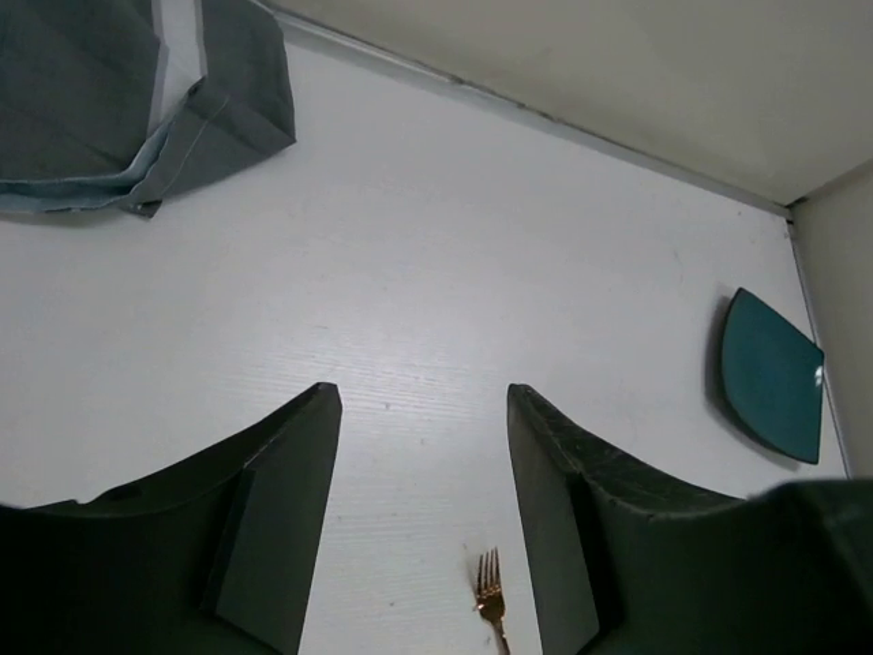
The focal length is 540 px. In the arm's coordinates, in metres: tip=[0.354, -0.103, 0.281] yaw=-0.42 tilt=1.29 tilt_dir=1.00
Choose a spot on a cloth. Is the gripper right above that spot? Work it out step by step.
Cloth: at (138, 103)
Where the gripper would land: (265, 480)
Error right in the picture ≈ -0.126 m
Error up in the picture ≈ 0.267 m
Picture right, in the arm's axes = (cos(yaw), sin(yaw)) = (cos(-0.42), sin(-0.42)) = (0.913, -0.408)
Picture up, in the arm's axes = (-sin(yaw), cos(yaw)) = (0.408, 0.913)
Move = error right × picture right + error up × picture up = -0.126 × (0.913, -0.408) + 0.267 × (0.408, 0.913) = (-0.006, 0.295) m
Goal = tip + move = (0.354, -0.103) + (-0.006, 0.295) = (0.348, 0.192) m
Length of the move = √((-0.006)² + 0.295²) = 0.295 m
Lined up (within 0.02 m)? 0.295 ≥ 0.02, so no
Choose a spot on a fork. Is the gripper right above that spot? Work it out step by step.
Fork: at (489, 592)
Where the gripper would land: (265, 480)
Error right in the picture ≈ 0.180 m
Error up in the picture ≈ -0.080 m
Picture right, in the arm's axes = (cos(yaw), sin(yaw)) = (cos(-0.42), sin(-0.42)) = (0.913, -0.408)
Picture up, in the arm's axes = (-sin(yaw), cos(yaw)) = (0.408, 0.913)
Move = error right × picture right + error up × picture up = 0.180 × (0.913, -0.408) + (-0.080) × (0.408, 0.913) = (0.132, -0.146) m
Goal = tip + move = (0.354, -0.103) + (0.132, -0.146) = (0.486, -0.249) m
Length of the move = √(0.132² + (-0.146)²) = 0.197 m
Lined up (within 0.02 m)? 0.197 ≥ 0.02, so no
